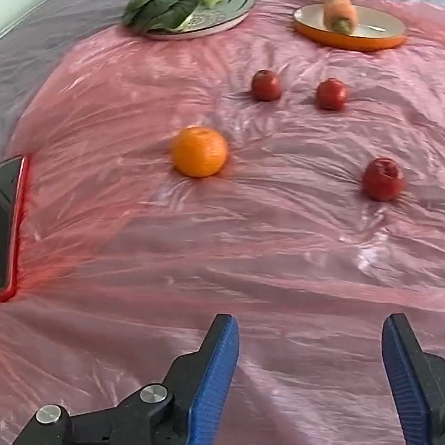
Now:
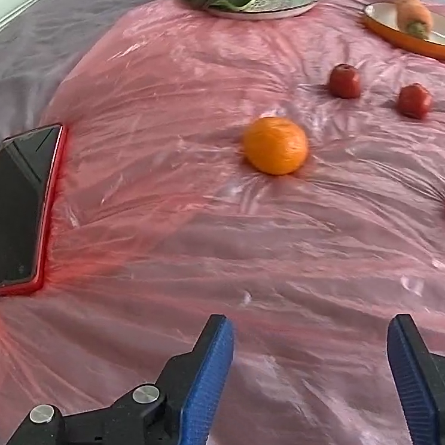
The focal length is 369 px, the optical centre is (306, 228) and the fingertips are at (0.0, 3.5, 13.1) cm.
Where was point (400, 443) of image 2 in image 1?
[311, 400]
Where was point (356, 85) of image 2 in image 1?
[275, 87]
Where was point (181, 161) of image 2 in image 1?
[120, 176]
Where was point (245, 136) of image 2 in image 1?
[172, 147]
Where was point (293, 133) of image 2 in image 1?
[212, 139]
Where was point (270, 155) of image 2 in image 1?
[192, 161]
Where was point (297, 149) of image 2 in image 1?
[215, 153]
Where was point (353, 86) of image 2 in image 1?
[272, 89]
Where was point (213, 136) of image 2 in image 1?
[147, 150]
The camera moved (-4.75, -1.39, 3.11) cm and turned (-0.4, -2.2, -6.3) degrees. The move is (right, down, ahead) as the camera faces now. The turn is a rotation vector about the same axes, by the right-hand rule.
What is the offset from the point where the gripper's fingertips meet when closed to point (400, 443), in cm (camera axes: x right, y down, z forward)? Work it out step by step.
Match in image 1: (311, 400)
Lens distortion: too large to triangulate
Estimated depth ≈ 15.8 cm
Right of the camera ≈ 4.7 cm
Down from the camera ≈ 10.8 cm
Offset = (right, down, depth) - fingertips = (4.7, 10.8, 15.8) - (0.0, 3.5, 13.1) = (4.7, 7.3, 2.7) cm
Would the fingertips close on that exact spot? no
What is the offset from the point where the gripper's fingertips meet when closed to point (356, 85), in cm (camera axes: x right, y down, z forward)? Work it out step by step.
Match in image 1: (275, 87)
Lens distortion: too large to triangulate
Estimated depth ≈ 31.6 cm
Right of the camera ≈ 4.6 cm
Down from the camera ≈ -13.1 cm
Offset = (right, down, depth) - fingertips = (4.6, -13.1, 31.6) - (0.0, 3.5, 13.1) = (4.6, -16.6, 18.5) cm
Would the fingertips close on that exact spot? no
